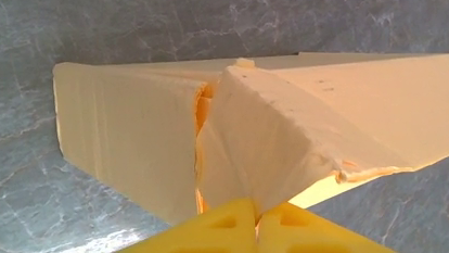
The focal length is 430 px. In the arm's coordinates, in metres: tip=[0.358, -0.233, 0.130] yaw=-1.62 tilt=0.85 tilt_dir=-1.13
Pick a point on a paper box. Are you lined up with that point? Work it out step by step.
Paper box: pixel (185, 137)
Where the gripper would land if lowered straight down: (158, 177)
Error right in the picture: about 0.004 m
Error up in the picture: about 0.012 m
Picture right, in the arm's axes = (cos(yaw), sin(yaw)) = (cos(-1.62), sin(-1.62)) = (-0.049, -0.999)
Picture up, in the arm's axes = (-sin(yaw), cos(yaw)) = (0.999, -0.049)
Move = error right * picture right + error up * picture up = 0.004 * (-0.049, -0.999) + 0.012 * (0.999, -0.049) = (0.012, -0.005) m
Goal = tip + move = (0.358, -0.233) + (0.012, -0.005) = (0.370, -0.238) m
Length of the move = sqrt(0.012^2 + (-0.005)^2) = 0.013 m
Lined up (within 0.02 m)? 0.013 < 0.02, so yes
